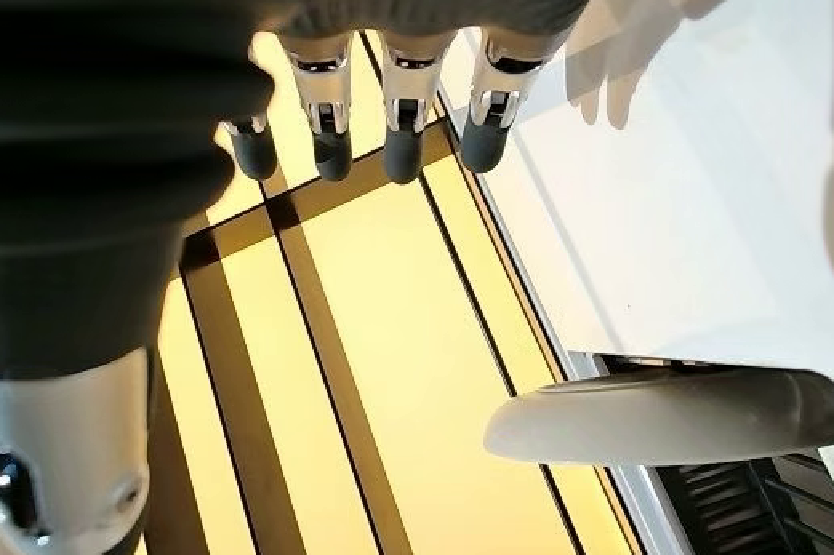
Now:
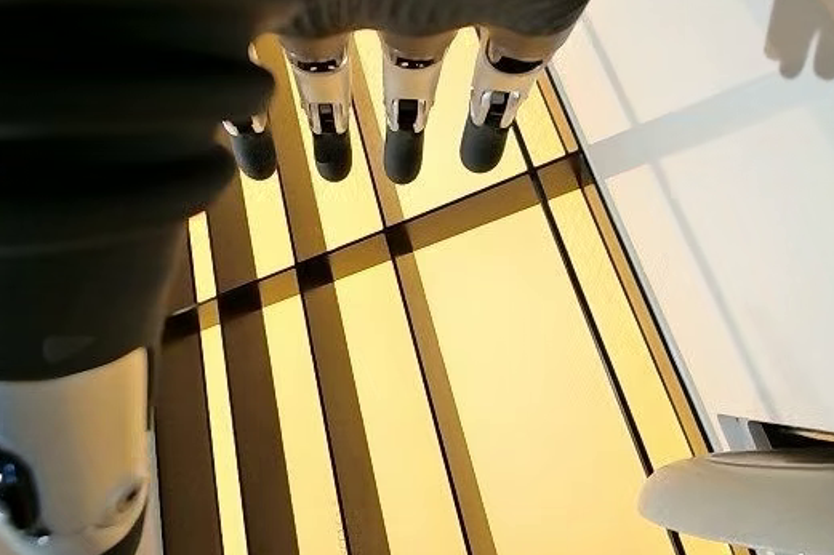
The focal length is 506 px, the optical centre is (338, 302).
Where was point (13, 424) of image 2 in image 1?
on the gripper
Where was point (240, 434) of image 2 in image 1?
hidden
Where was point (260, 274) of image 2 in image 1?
hidden
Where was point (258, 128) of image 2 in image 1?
on the gripper
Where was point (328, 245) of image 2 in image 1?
[211, 219]
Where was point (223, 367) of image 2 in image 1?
hidden
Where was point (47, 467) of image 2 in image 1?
on the gripper
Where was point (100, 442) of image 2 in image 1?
on the gripper
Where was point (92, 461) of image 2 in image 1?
on the gripper
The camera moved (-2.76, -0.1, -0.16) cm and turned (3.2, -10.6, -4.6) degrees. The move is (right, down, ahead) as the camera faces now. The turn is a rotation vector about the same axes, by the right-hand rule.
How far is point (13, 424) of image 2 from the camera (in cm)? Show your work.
Match in image 1: it moves with the camera, so can't triangulate
Depth by eye ≈ 6.4 cm
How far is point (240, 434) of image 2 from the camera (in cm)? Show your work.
Match in image 1: hidden, so can't triangulate
Depth by eye ≈ 94.4 cm
